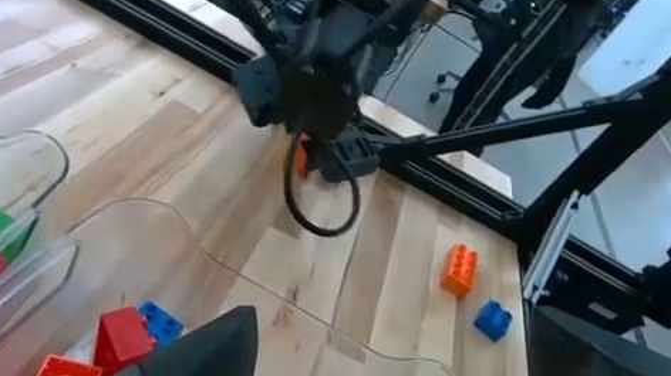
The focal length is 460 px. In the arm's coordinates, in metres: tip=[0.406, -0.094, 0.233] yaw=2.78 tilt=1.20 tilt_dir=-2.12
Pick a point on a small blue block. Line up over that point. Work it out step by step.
Small blue block: at (492, 318)
Where the gripper would land: below the image
Gap right in the image ≈ 0.256 m
Gap up in the image ≈ 0.244 m
Image right, in the arm's axes = (cos(yaw), sin(yaw)) = (cos(2.78), sin(2.78)) = (-0.935, 0.354)
Image up, in the arm's axes = (-sin(yaw), cos(yaw)) = (-0.354, -0.935)
Move = gap right × image right + gap up × image up = 0.256 × (-0.935, 0.354) + 0.244 × (-0.354, -0.935) = (-0.326, -0.138) m
New position = tip + move = (0.406, -0.094) + (-0.326, -0.138) = (0.080, -0.232) m
Distance to move = √((-0.326)² + (-0.138)²) = 0.354 m
Lined up before moving (within 0.02 m)? 0.354 ≥ 0.02, so no
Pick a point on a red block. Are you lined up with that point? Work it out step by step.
Red block: at (122, 339)
Where the gripper would land: below the image
Gap right in the image ≈ -0.073 m
Gap up in the image ≈ 0.085 m
Image right, in the arm's axes = (cos(yaw), sin(yaw)) = (cos(2.78), sin(2.78)) = (-0.935, 0.354)
Image up, in the arm's axes = (-sin(yaw), cos(yaw)) = (-0.354, -0.935)
Move = gap right × image right + gap up × image up = -0.073 × (-0.935, 0.354) + 0.085 × (-0.354, -0.935) = (0.038, -0.105) m
New position = tip + move = (0.406, -0.094) + (0.038, -0.105) = (0.444, -0.199) m
Distance to move = √(0.038² + (-0.105)²) = 0.112 m
Lined up (within 0.02 m)? 0.112 ≥ 0.02, so no
